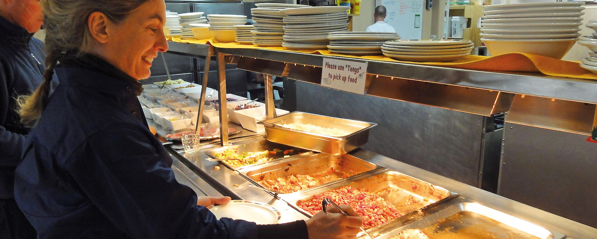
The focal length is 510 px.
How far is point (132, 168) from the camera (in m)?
1.086
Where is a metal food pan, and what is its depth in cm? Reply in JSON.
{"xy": [385, 184], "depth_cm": 187.6}
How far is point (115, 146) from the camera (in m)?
1.078
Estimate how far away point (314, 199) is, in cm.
169.9
